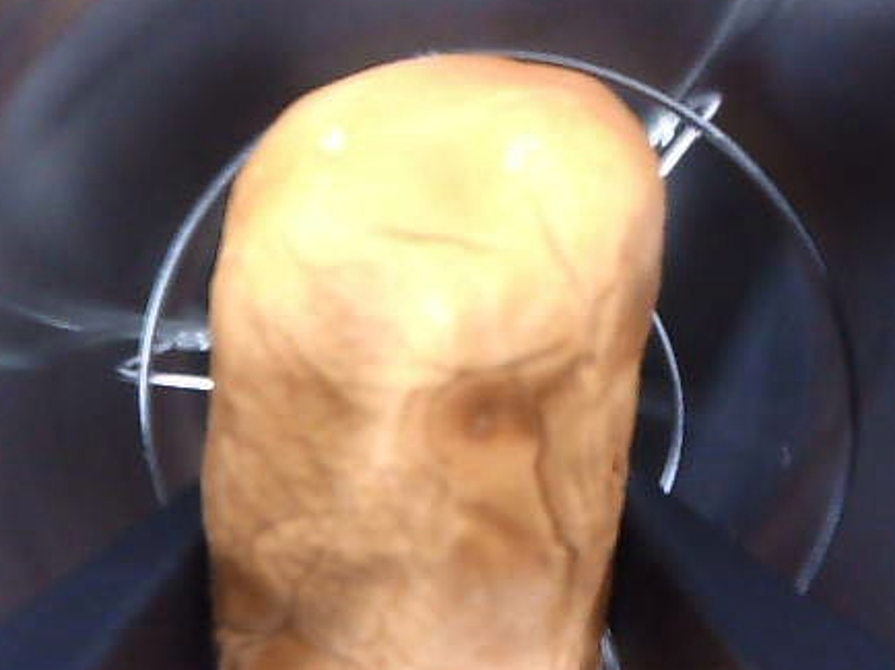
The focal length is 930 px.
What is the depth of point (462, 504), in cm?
7.8
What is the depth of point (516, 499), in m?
0.079
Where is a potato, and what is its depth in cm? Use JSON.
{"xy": [429, 421], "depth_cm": 7.7}
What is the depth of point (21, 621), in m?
0.082
